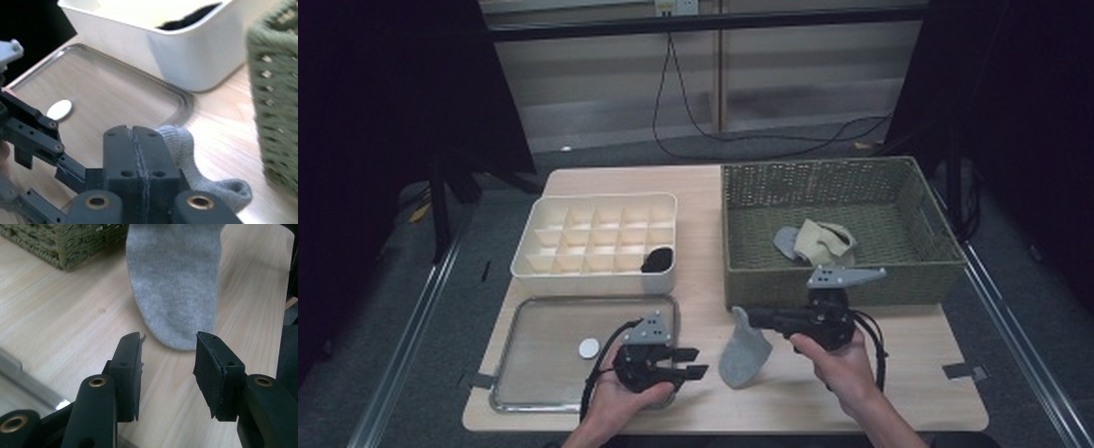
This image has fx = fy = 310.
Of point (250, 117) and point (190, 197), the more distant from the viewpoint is point (250, 117).
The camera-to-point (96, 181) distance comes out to 87 millimeters.
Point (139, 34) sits 312 millimeters from the camera.
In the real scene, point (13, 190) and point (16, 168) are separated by 155 millimeters, point to point.
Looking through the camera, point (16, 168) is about 330 millimeters away.
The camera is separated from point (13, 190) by 189 millimeters.
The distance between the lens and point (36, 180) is 306 millimeters.
